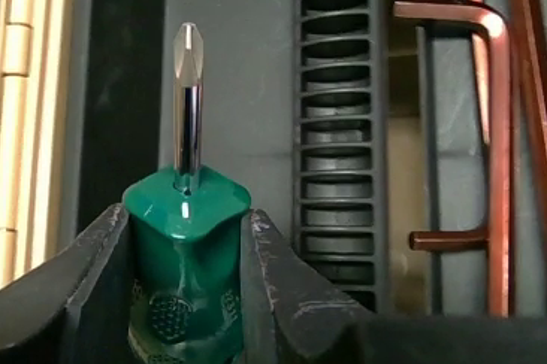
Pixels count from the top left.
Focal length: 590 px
Input: With one ping from a sonar on the camera, would it pick up the echo off the hex key near <484, 23> after the one off the stubby green-handled screwdriver near <186, 209>?
(A) yes
(B) no
Output: (A)
Input: Suppose the image is mirrored top-to-bottom; is the hex key near <484, 23> then positioned higher in it than the stubby green-handled screwdriver near <186, 209>?
(A) no
(B) yes
Output: (A)
Input: If things can only be pushed leftward in the camera's view, which of the hex key near <484, 23> or the stubby green-handled screwdriver near <186, 209> should be pushed to widen the gap between them?
(A) the stubby green-handled screwdriver
(B) the hex key
Output: (A)
Input: Drawing a vertical line through the hex key near <484, 23>, how many of the stubby green-handled screwdriver near <186, 209> and the hex key near <484, 23> lie strictly to its left in the picture: none or one?
(A) none
(B) one
Output: (B)
